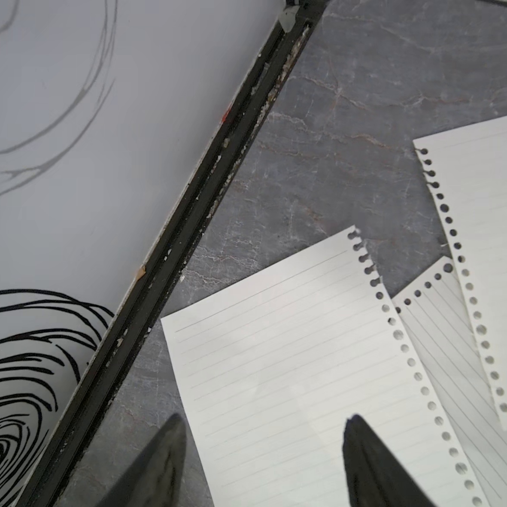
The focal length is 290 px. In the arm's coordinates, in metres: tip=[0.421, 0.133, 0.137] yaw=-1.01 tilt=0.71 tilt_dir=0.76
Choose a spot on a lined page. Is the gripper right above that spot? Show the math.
Lined page: at (292, 353)
Where the gripper would land: (294, 370)
Error right in the picture: about -0.001 m
Error up in the picture: about 0.012 m
Picture right, in the arm's axes = (cos(yaw), sin(yaw)) = (cos(-1.01), sin(-1.01)) = (0.532, -0.847)
Picture up, in the arm's axes = (-sin(yaw), cos(yaw)) = (0.847, 0.532)
Move = error right * picture right + error up * picture up = -0.001 * (0.532, -0.847) + 0.012 * (0.847, 0.532) = (0.010, 0.007) m
Goal = tip + move = (0.421, 0.133) + (0.010, 0.007) = (0.431, 0.140) m
Distance to move = sqrt(0.010^2 + 0.007^2) = 0.012 m
Lined up (within 0.02 m)? 0.012 < 0.02, so yes
